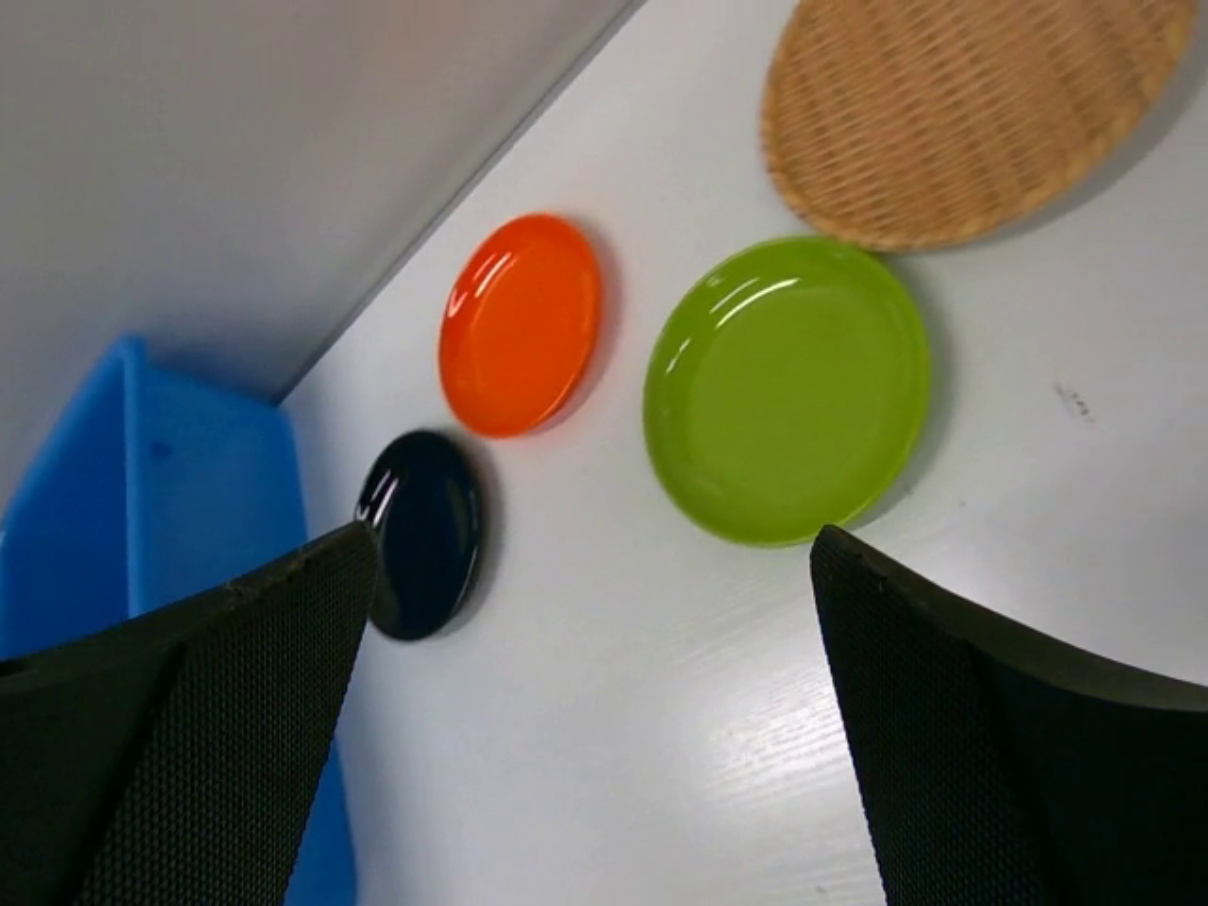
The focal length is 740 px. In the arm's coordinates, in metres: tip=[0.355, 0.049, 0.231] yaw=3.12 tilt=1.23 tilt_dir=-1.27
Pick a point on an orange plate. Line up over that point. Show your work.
Orange plate: at (521, 312)
Going straight down, the gripper lands at: (950, 585)
Offset right in the picture ≈ -0.251 m
Offset up in the picture ≈ 0.187 m
Picture right, in the arm's axes = (cos(yaw), sin(yaw)) = (cos(3.12), sin(3.12)) = (-1.000, 0.022)
Picture up, in the arm's axes = (-sin(yaw), cos(yaw)) = (-0.022, -1.000)
Move = offset right * picture right + offset up * picture up = -0.251 * (-1.000, 0.022) + 0.187 * (-0.022, -1.000) = (0.247, -0.193) m
Goal = tip + move = (0.355, 0.049) + (0.247, -0.193) = (0.602, -0.144) m
Length of the move = sqrt(0.247^2 + (-0.193)^2) = 0.313 m
Lined up to begin with (within 0.02 m)? 0.313 >= 0.02, so no
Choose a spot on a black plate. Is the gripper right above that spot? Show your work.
Black plate: at (421, 499)
Going straight down, the gripper lands at: (950, 585)
Offset right in the picture ≈ -0.351 m
Offset up in the picture ≈ 0.071 m
Picture right, in the arm's axes = (cos(yaw), sin(yaw)) = (cos(3.12), sin(3.12)) = (-1.000, 0.022)
Picture up, in the arm's axes = (-sin(yaw), cos(yaw)) = (-0.022, -1.000)
Move = offset right * picture right + offset up * picture up = -0.351 * (-1.000, 0.022) + 0.071 * (-0.022, -1.000) = (0.349, -0.079) m
Goal = tip + move = (0.355, 0.049) + (0.349, -0.079) = (0.704, -0.030) m
Length of the move = sqrt(0.349^2 + (-0.079)^2) = 0.358 m
Lined up (within 0.02 m)? 0.358 >= 0.02, so no
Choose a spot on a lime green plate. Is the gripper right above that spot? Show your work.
Lime green plate: at (786, 378)
Going straight down, the gripper lands at: (950, 585)
Offset right in the picture ≈ -0.064 m
Offset up in the picture ≈ 0.101 m
Picture right, in the arm's axes = (cos(yaw), sin(yaw)) = (cos(3.12), sin(3.12)) = (-1.000, 0.022)
Picture up, in the arm's axes = (-sin(yaw), cos(yaw)) = (-0.022, -1.000)
Move = offset right * picture right + offset up * picture up = -0.064 * (-1.000, 0.022) + 0.101 * (-0.022, -1.000) = (0.062, -0.102) m
Goal = tip + move = (0.355, 0.049) + (0.062, -0.102) = (0.417, -0.053) m
Length of the move = sqrt(0.062^2 + (-0.102)^2) = 0.119 m
Lined up (within 0.02 m)? 0.119 >= 0.02, so no
